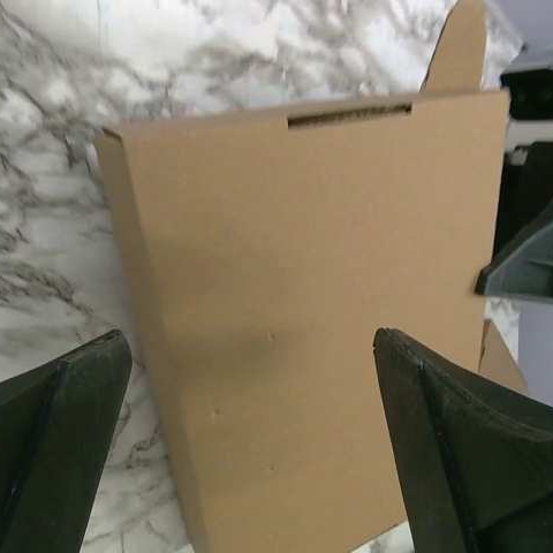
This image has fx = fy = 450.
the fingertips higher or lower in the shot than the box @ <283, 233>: Lower.
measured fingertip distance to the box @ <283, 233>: 4.9 centimeters.
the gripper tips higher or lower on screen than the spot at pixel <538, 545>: Higher.
